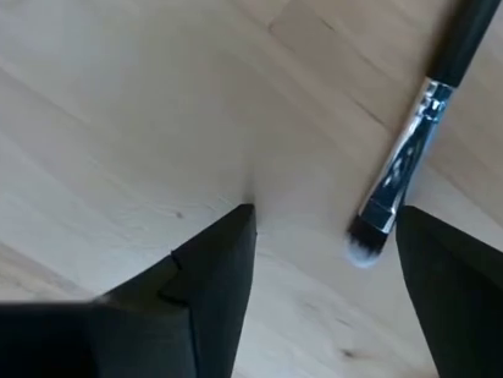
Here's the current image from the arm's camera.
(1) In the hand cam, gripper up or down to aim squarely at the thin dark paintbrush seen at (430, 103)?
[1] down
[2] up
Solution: 2
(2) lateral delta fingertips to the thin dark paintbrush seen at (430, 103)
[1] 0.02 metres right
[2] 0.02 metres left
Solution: 1
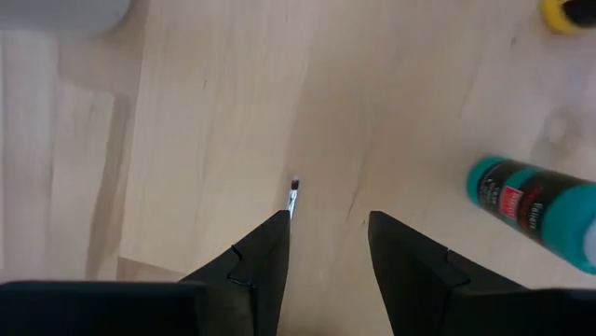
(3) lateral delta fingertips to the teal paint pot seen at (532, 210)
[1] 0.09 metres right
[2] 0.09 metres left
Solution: 1
